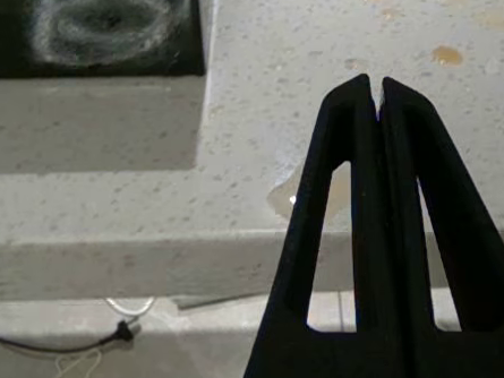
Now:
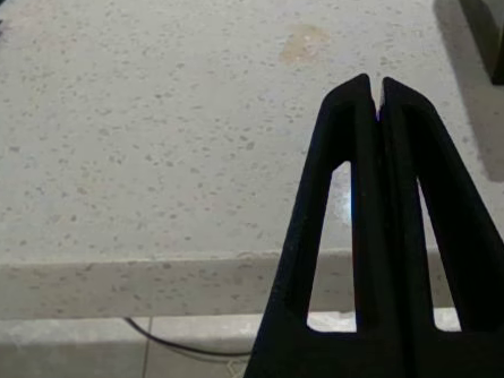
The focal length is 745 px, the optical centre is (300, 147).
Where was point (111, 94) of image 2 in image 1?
out of view
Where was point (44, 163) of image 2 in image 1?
out of view
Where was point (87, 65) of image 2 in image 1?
out of view
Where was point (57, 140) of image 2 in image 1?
out of view
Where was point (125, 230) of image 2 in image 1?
out of view
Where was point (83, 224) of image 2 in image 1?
out of view
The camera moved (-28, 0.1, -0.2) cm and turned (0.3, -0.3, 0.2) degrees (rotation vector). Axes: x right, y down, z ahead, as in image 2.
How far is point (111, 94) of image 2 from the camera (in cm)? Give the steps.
Match in image 1: out of view, so can't triangulate
Depth: about 38.5 cm
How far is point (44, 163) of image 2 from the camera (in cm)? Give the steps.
Match in image 1: out of view, so can't triangulate
Depth: about 34.5 cm
